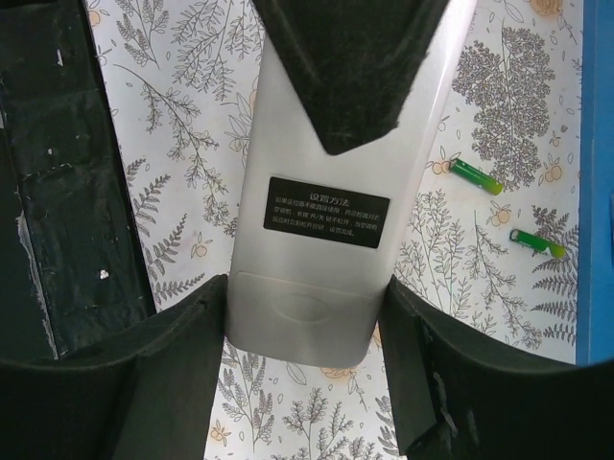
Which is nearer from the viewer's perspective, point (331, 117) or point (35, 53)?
point (331, 117)

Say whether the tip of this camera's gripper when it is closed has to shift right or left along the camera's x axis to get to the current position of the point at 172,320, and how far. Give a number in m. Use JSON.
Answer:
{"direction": "left", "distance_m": 0.033}

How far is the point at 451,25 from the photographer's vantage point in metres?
0.100

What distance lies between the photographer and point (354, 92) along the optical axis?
61 millimetres

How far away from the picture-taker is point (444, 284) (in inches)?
11.31

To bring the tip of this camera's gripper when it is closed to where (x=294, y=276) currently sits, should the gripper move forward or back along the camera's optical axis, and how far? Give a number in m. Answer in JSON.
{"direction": "back", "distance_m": 0.025}

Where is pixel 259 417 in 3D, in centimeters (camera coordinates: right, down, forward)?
(-3.4, 13.0, 26.6)

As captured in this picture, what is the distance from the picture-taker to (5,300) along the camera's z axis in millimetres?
242

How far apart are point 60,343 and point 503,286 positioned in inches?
12.72

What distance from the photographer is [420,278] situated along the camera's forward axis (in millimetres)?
285

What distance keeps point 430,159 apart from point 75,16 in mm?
271

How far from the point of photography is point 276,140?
0.362 feet

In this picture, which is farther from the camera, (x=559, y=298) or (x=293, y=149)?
(x=559, y=298)

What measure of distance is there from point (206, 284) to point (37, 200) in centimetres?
19.1

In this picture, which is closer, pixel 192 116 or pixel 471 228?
pixel 192 116

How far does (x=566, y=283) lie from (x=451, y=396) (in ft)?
0.957

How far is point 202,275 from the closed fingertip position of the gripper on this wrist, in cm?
13.3

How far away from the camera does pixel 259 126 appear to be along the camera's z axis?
0.110 meters

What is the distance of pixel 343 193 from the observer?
0.376ft

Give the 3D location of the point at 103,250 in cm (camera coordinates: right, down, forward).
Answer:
(-13.9, 1.1, 25.4)

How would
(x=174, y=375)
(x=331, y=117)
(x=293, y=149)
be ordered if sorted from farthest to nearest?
(x=293, y=149)
(x=174, y=375)
(x=331, y=117)

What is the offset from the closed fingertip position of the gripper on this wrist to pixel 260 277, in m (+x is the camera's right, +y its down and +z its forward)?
(-0.014, -0.005, -0.024)

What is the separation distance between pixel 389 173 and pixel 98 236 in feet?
0.720

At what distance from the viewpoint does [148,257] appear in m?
0.256

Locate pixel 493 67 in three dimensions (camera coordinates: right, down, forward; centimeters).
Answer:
(14.8, -13.2, 29.6)

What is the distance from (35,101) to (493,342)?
301 millimetres

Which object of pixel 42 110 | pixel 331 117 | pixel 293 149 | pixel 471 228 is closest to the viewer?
pixel 331 117
